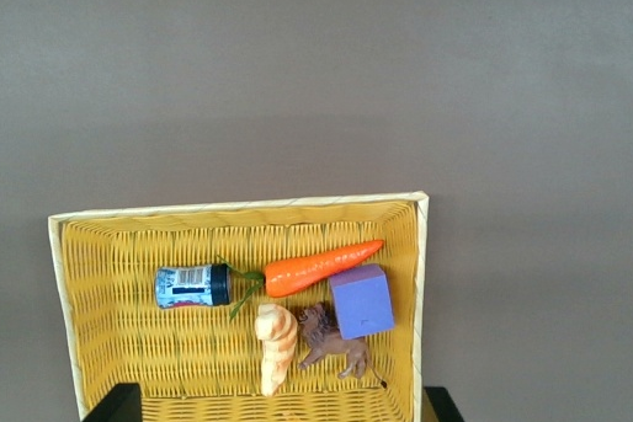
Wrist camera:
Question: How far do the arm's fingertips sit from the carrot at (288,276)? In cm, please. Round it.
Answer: 37

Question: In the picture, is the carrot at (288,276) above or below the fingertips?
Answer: above

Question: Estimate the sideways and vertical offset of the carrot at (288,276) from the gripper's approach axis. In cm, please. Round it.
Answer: 2 to the left, 4 down

